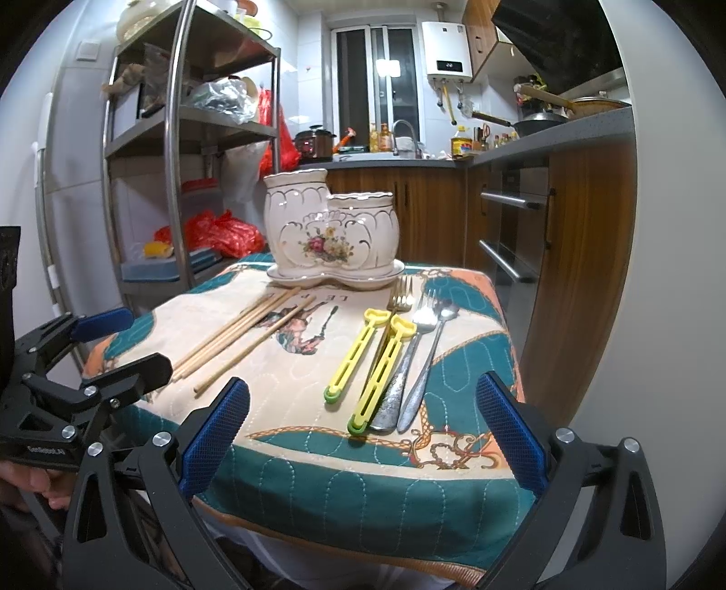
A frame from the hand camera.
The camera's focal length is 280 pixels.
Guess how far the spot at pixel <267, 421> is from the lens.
Around 15.4 centimeters
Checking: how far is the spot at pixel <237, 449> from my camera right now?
Around 13.2 centimeters
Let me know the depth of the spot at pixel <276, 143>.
Around 90.9 centimeters
